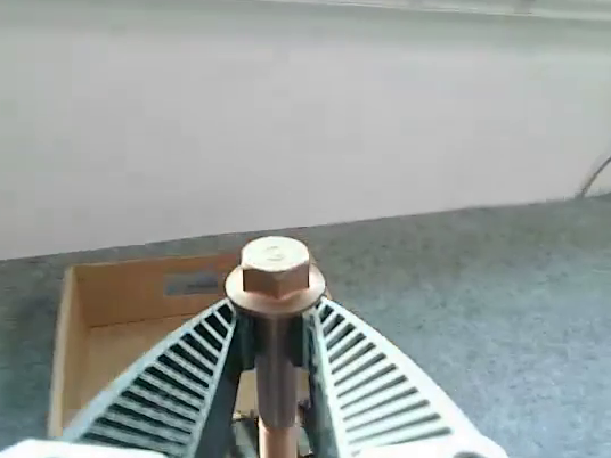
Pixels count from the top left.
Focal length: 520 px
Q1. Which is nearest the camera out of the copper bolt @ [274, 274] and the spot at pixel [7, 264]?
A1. the copper bolt @ [274, 274]

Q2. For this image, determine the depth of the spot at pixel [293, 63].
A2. 42.7 cm

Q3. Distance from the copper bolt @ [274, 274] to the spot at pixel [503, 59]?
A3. 46.1 cm

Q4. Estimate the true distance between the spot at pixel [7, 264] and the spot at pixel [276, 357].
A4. 41.0 cm

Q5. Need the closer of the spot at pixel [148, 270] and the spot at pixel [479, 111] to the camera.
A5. the spot at pixel [148, 270]

